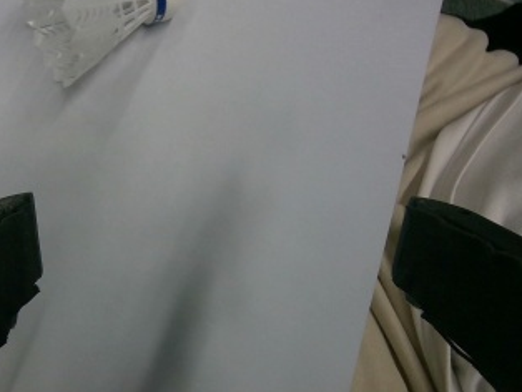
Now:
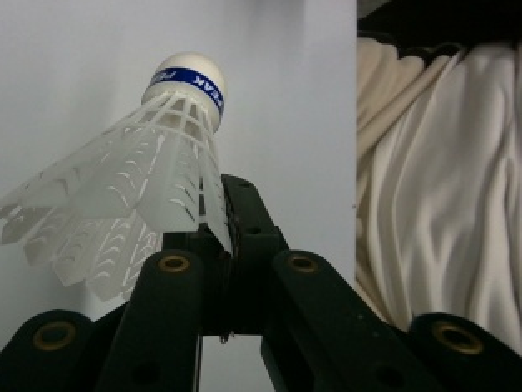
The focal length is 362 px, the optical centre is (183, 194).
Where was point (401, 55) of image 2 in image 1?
[492, 47]
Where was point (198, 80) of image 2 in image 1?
moved
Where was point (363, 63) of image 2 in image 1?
[443, 39]
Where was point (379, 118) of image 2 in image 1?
[452, 99]
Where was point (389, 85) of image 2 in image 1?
[472, 68]
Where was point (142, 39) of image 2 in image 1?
out of view
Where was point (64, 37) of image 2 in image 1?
out of view
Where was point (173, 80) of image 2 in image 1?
moved
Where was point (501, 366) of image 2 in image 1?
on the gripper
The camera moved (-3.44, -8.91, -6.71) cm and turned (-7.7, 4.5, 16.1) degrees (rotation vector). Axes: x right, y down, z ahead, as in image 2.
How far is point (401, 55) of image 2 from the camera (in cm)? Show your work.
Same point in image 1: (492, 47)
Lens distortion: small
Without the rotation = (492, 47) rotated by (7.7, -4.5, -16.1) degrees = (409, -82)
Disparity in y = -82 - 55 = -137 px
Pixels from centre = -82 - 194 = -276 px
Depth = (focal length * move down - pixels from centre * move ahead) / disparity = (362 * (-8.91) - (-276) * (-6.71)) / (-137) = (-3225.42 - 1851.96) / (-137) = -5077.38 / (-137) = 37.1 cm
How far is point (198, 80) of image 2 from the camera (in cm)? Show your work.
Same point in image 1: it moved, so can't triangulate
Depth ~ 11.4 cm
